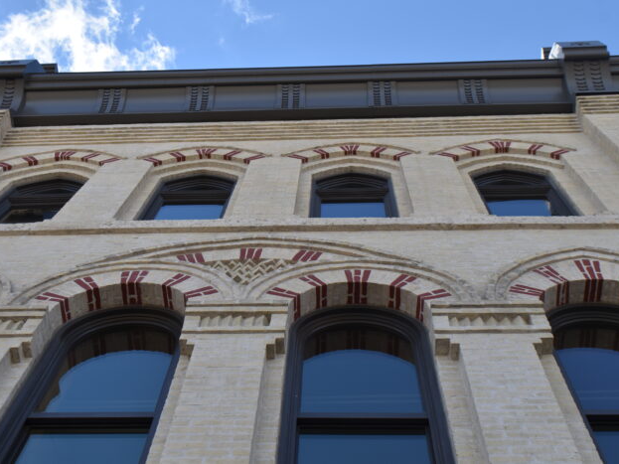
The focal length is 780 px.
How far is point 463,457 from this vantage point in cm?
600

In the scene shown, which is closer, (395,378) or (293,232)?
(395,378)

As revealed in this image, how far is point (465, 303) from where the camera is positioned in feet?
25.3

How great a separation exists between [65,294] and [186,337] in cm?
186

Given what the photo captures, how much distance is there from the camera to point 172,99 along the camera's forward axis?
1537 cm

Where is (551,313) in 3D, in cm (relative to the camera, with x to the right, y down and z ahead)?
(257, 86, 823)

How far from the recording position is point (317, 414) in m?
6.82

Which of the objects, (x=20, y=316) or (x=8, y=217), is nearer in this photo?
(x=20, y=316)

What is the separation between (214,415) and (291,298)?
80.8 inches

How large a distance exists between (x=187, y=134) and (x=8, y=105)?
3.82 metres

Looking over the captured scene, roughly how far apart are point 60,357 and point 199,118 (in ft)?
25.4

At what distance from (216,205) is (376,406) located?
616 cm

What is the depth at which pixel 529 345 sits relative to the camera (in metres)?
7.12

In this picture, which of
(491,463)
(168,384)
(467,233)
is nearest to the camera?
(491,463)

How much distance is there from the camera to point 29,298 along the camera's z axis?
846 cm

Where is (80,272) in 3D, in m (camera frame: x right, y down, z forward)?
(-2.64, 0.47, 8.98)

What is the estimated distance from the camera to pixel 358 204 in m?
12.3

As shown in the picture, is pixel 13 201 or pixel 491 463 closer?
pixel 491 463

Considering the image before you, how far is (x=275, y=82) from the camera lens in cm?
1538

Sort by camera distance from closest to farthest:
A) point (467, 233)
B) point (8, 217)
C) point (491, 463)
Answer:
point (491, 463) → point (467, 233) → point (8, 217)

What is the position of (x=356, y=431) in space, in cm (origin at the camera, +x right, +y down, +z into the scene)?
(40, 172, 668)

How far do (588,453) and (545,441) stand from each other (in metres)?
0.39

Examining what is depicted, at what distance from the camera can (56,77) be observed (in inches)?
614
